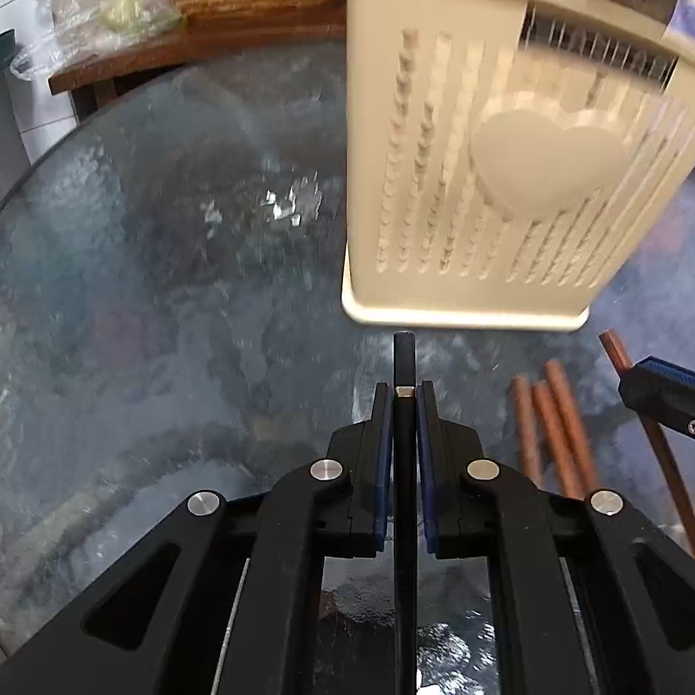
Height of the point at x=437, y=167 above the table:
9.2 centimeters
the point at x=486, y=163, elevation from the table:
9.6 centimeters
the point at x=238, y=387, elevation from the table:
0.0 centimeters
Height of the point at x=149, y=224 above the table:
0.0 centimeters
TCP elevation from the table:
4.1 centimeters
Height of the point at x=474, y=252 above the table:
5.2 centimeters
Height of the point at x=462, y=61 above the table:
13.0 centimeters
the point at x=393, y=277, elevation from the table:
3.2 centimeters
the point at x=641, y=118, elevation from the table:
12.6 centimeters
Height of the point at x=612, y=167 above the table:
10.4 centimeters
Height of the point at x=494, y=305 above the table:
1.6 centimeters
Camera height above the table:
16.3 centimeters
